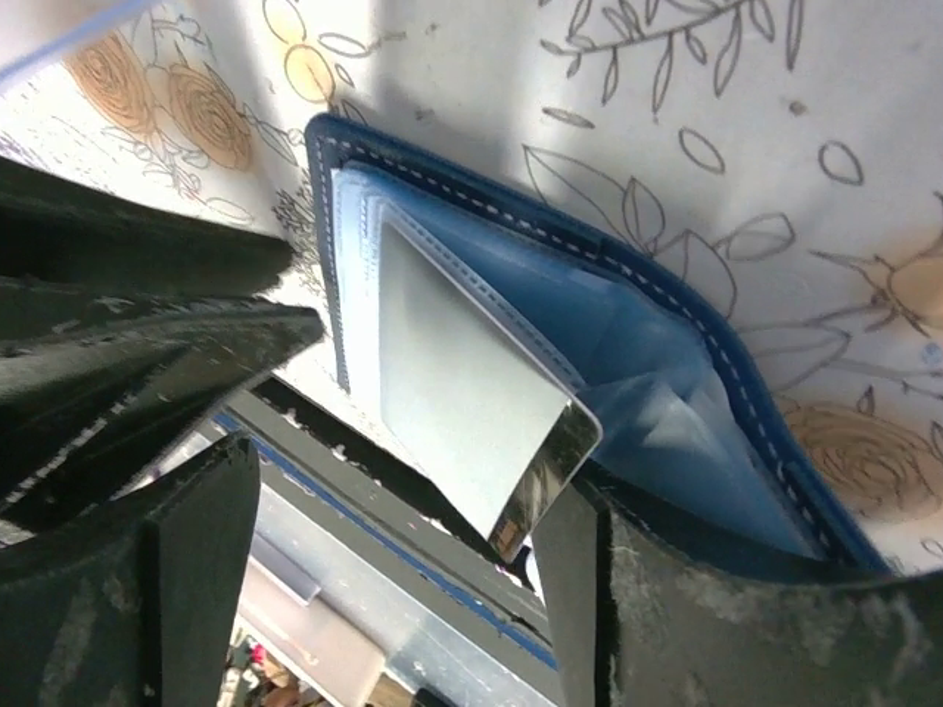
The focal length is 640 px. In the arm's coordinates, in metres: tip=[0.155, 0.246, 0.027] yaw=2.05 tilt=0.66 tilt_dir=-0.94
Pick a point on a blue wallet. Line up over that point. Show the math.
Blue wallet: at (637, 349)
Going straight down, the gripper lands at: (407, 418)
Error right in the picture ≈ 0.037 m
Error up in the picture ≈ 0.050 m
Picture right, in the arm's axes = (cos(yaw), sin(yaw)) = (cos(2.05), sin(2.05)) = (-0.461, 0.887)
Picture up, in the arm's axes = (-sin(yaw), cos(yaw)) = (-0.887, -0.461)
Move = error right × picture right + error up × picture up = 0.037 × (-0.461, 0.887) + 0.050 × (-0.887, -0.461) = (-0.061, 0.010) m
Target = tip + move = (0.155, 0.246) + (-0.061, 0.010) = (0.094, 0.256) m
Distance to move = √((-0.061)² + 0.010²) = 0.062 m
Lined up before moving (within 0.02 m)? 0.062 ≥ 0.02, so no
